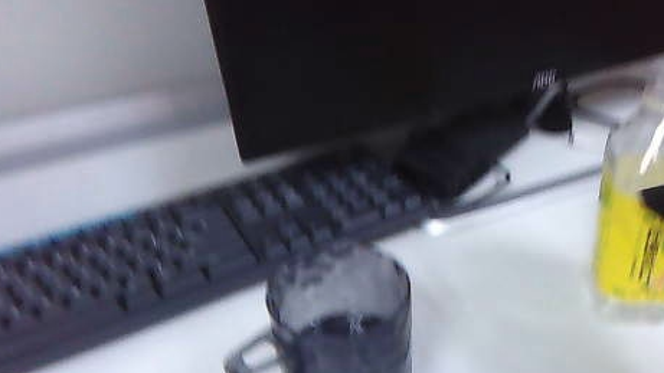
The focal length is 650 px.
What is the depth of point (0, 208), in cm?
50.4
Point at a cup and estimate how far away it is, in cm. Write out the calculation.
Position in the image: (342, 349)
Endpoints: (239, 349), (411, 349)
Apparent size = 411 - 239 = 172 px
Physical size: about 8.9 cm
Distance from the camera = focal length * physical size / apparent size = 650 * 8.9 / 172 = 33.6 cm
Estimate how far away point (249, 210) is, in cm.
53.8
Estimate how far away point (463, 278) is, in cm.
50.0
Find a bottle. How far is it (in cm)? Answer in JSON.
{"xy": [645, 221], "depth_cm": 39.6}
